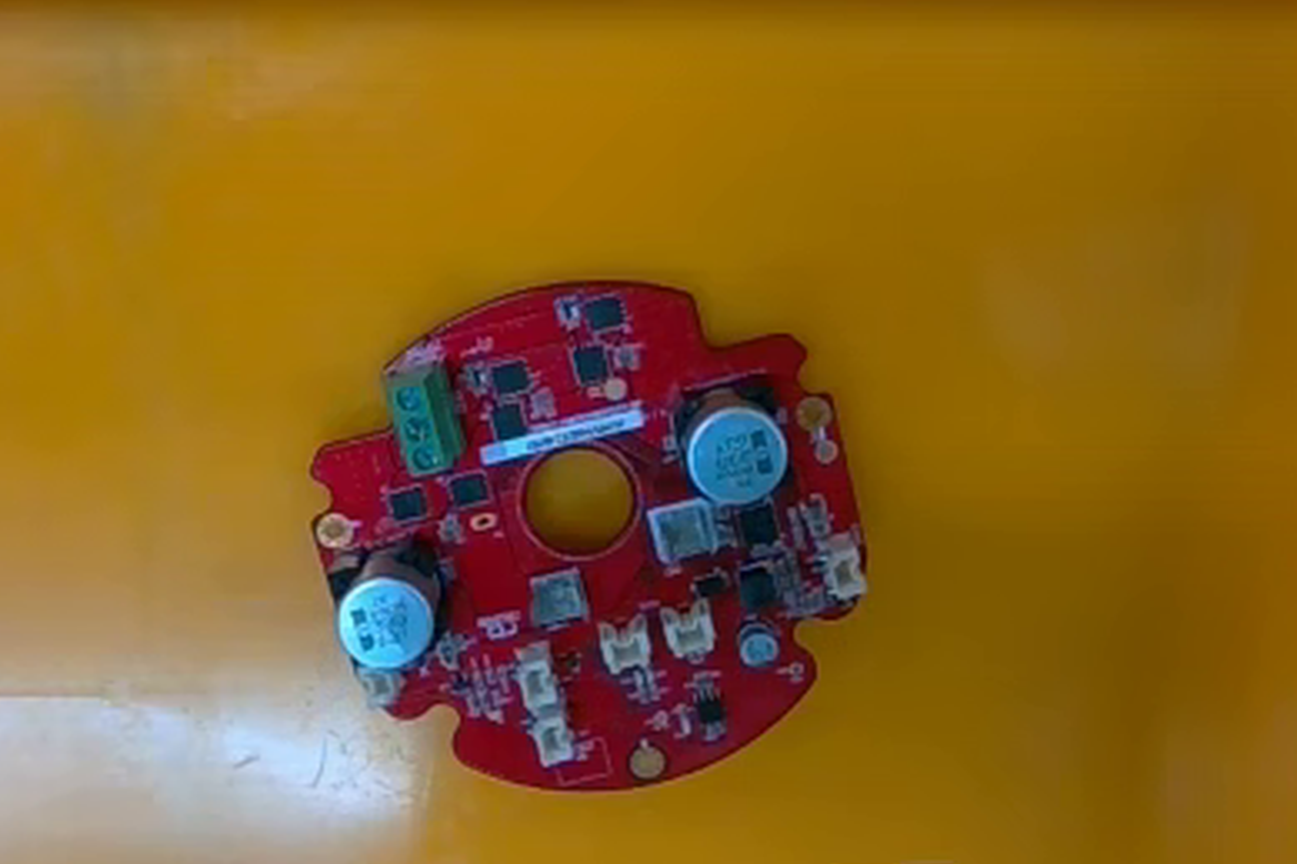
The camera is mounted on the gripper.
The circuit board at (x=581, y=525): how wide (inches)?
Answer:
3.5 in
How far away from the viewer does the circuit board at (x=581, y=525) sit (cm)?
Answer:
22.7 cm
